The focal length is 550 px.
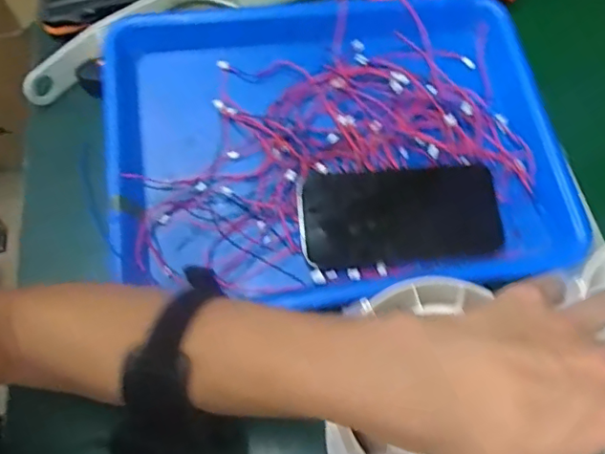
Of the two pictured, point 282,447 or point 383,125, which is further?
point 383,125

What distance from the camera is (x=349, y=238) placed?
39.0 centimetres

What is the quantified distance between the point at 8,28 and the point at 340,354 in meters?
0.948

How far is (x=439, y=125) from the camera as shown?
427 mm

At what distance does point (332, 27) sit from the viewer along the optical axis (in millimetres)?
448

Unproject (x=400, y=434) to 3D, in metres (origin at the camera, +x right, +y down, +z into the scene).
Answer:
(0.038, 0.080, 0.212)

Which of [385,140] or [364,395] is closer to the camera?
[364,395]

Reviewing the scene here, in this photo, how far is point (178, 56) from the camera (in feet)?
1.468

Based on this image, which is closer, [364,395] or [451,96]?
[364,395]

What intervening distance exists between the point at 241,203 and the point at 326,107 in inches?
4.17

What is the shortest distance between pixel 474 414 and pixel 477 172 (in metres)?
0.242

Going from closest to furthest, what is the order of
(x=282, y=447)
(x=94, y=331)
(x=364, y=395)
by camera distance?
(x=364, y=395) < (x=94, y=331) < (x=282, y=447)

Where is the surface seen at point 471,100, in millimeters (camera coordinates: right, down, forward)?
(136, -102, 434)

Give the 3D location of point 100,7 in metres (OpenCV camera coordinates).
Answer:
(-0.179, -0.195, 0.486)

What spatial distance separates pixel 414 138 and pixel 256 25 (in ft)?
0.522

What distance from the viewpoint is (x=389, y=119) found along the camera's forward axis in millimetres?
421

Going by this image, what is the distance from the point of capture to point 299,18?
443 millimetres

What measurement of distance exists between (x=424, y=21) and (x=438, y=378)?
34.8 cm

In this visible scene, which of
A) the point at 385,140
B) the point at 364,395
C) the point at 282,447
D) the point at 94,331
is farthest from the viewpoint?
the point at 385,140

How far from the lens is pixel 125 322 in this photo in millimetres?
291

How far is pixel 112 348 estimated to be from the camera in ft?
0.947

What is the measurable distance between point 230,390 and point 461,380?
99mm

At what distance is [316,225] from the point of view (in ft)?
1.285
